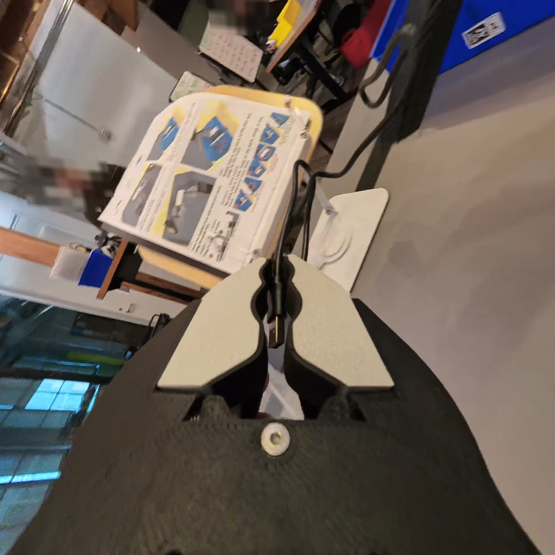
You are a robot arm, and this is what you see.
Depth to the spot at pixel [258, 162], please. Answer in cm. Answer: 36.8cm
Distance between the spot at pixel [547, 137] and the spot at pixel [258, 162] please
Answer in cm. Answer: 34.7cm
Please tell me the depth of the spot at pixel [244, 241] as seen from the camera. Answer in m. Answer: 0.357m
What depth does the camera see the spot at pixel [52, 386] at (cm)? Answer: 389.7cm
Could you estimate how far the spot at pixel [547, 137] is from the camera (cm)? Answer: 25.7cm
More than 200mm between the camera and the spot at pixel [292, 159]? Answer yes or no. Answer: Yes
